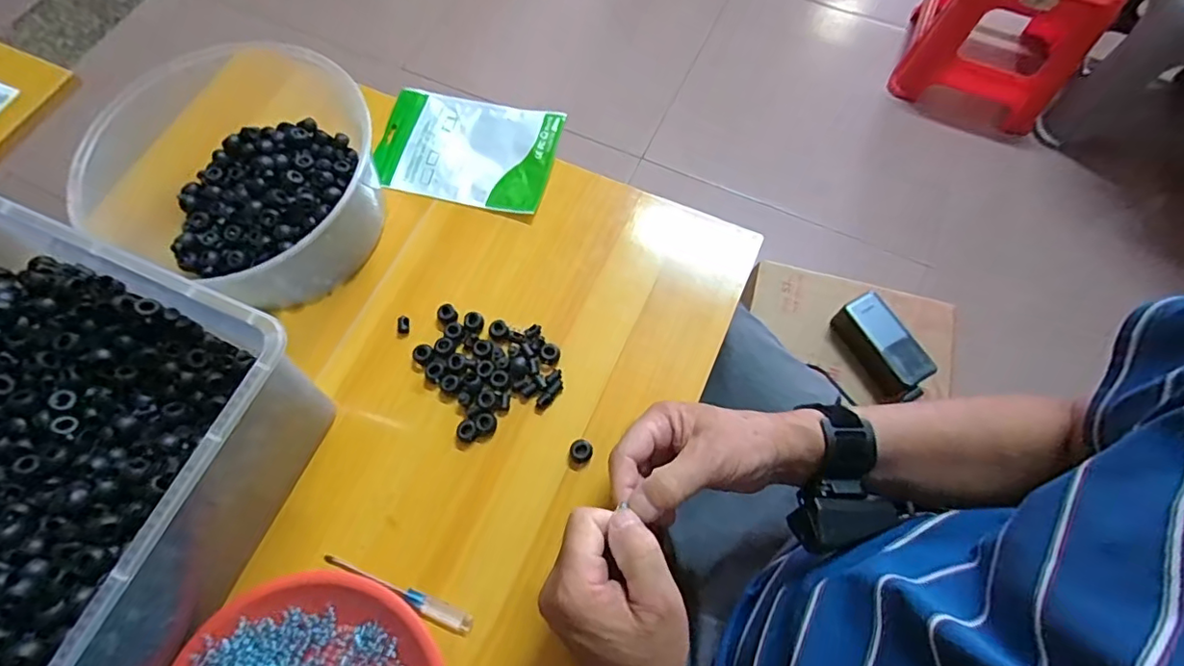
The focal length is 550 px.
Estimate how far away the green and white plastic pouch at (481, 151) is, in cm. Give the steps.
Opposite edges: (379, 140), (552, 169)
True size ~ 17.4 cm
Size in the image = sqrt((552 - 379)**2 + (169 - 140)**2) = 175 px
Depth = focal length * true size / size in the image = 550 * 17.4 / 175 = 54.7 cm
